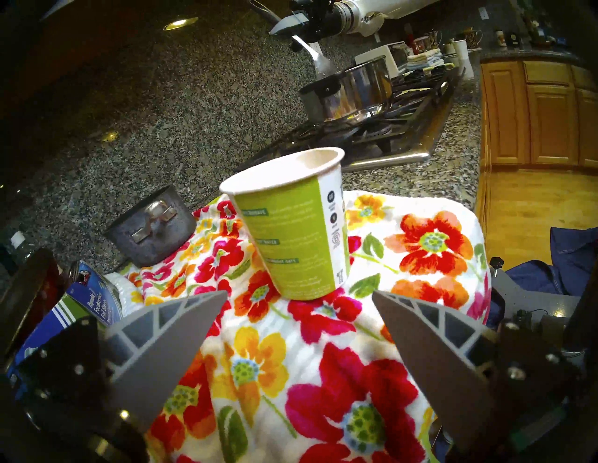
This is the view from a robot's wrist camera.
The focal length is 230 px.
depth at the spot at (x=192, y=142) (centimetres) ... 60.1
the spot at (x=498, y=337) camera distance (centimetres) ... 5.3
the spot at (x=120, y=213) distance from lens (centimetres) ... 49.2
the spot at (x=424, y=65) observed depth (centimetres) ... 100.4
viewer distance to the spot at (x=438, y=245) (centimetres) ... 16.7
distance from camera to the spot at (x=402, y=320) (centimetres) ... 8.5
